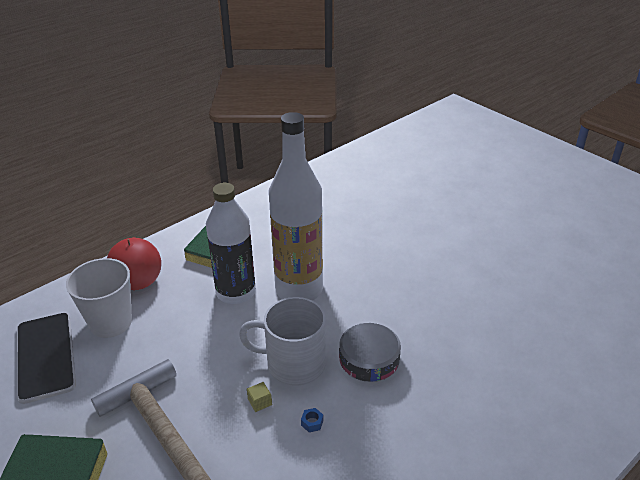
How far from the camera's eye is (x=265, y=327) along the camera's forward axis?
86.6 centimetres

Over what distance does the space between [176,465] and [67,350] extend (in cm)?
26.8

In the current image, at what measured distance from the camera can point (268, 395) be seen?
0.859m

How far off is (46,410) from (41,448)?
0.089 meters

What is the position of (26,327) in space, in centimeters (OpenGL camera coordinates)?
(-43.4, -12.9, -97.9)

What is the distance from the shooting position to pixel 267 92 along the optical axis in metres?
2.379

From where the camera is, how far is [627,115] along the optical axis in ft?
7.290

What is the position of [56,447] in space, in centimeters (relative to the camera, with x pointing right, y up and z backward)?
(-31.5, -24.8, -79.2)

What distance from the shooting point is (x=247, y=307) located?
101.9 centimetres

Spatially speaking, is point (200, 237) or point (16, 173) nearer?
point (200, 237)

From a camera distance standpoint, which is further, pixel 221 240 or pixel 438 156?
pixel 438 156

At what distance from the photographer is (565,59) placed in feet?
12.089

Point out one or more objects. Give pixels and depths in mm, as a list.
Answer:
- bottle [296, 217]: 921 mm
- hammer [153, 415]: 834 mm

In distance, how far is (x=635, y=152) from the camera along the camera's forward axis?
2.911m

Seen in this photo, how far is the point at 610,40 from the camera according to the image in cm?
388.9

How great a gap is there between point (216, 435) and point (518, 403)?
0.396 m

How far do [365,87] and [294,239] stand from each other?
2626mm

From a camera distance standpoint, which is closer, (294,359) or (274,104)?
(294,359)
